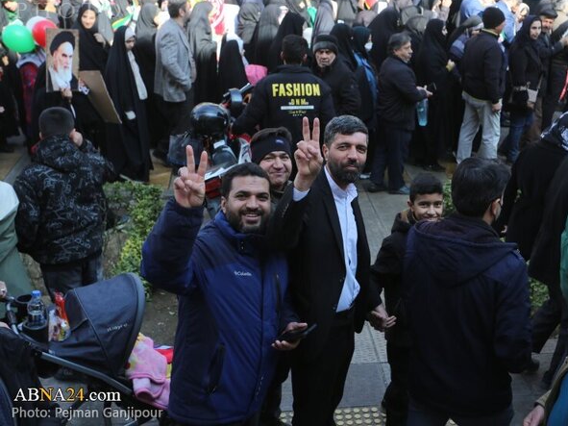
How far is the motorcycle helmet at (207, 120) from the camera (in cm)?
573.0
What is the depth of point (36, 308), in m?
4.168
